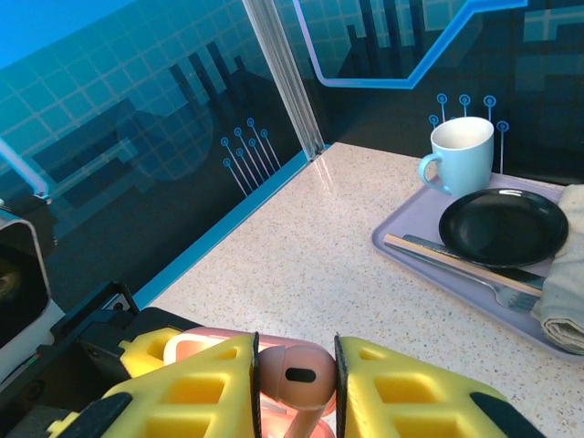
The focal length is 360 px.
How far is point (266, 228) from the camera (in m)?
0.687
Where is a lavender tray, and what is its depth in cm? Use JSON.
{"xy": [414, 219], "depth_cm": 56.2}
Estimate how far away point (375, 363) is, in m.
0.073
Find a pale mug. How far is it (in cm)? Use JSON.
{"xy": [461, 151], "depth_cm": 48.5}
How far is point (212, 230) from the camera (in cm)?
76.6
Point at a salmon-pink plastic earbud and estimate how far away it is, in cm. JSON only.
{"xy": [297, 369], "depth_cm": 8.1}
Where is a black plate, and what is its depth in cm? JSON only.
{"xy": [502, 226], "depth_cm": 48.1}
